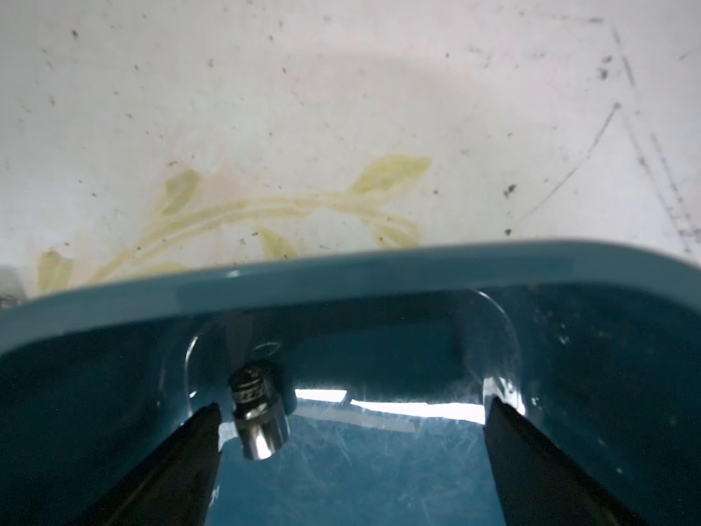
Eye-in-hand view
* **camera-nearest of the storage box at (350, 268) and the socket at (259, 418):** The storage box
* **the surface at (196, 139) depth estimate:** 10.3 cm
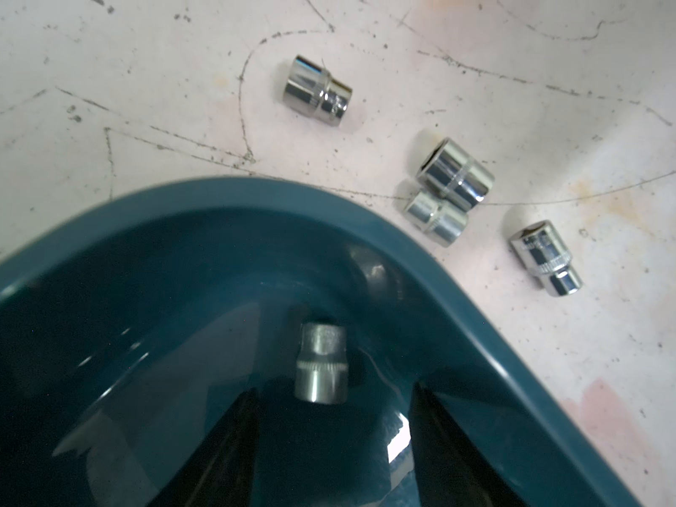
* **camera-nearest of the surface at (151, 57) and the surface at (144, 471):** The surface at (144, 471)
* **the lone socket at (322, 366) depth estimate:** 9.6 cm
